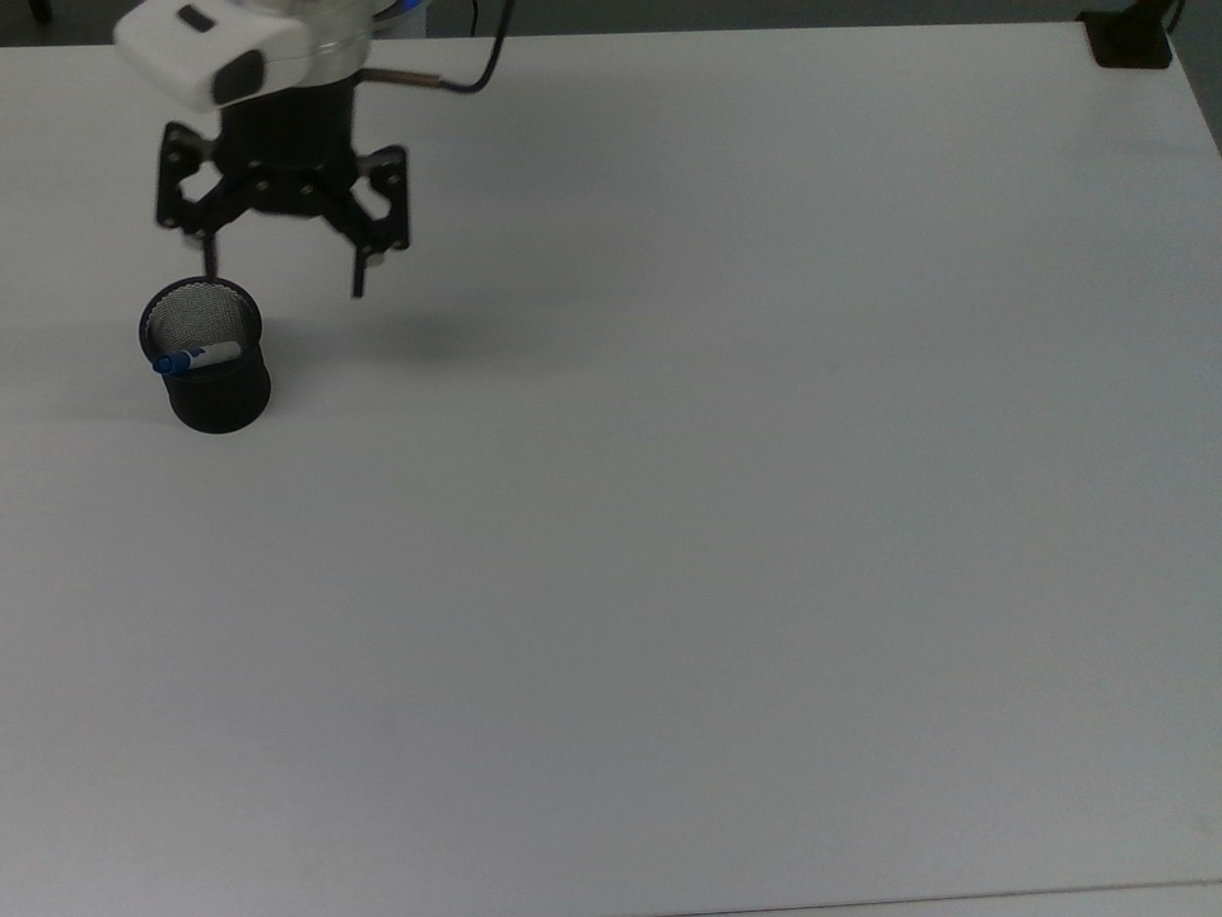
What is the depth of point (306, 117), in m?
0.595
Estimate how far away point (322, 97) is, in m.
0.591
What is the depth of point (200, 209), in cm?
68.7
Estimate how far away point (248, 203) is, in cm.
66.0
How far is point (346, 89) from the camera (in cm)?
60.1
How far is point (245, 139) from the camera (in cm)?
61.0
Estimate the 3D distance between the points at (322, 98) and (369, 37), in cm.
3.9
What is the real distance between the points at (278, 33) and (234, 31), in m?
0.020
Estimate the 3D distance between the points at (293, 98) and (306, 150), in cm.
3.4
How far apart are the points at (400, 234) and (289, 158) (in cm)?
9.6
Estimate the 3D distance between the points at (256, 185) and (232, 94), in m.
0.101
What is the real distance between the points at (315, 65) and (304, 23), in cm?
2.6
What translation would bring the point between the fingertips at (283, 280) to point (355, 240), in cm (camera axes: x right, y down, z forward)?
5.0, -1.8, -4.1
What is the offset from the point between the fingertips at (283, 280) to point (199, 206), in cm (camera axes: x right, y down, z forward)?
-4.5, -3.8, -4.1
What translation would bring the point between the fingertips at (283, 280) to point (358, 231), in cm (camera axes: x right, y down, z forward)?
5.2, -2.3, -4.5
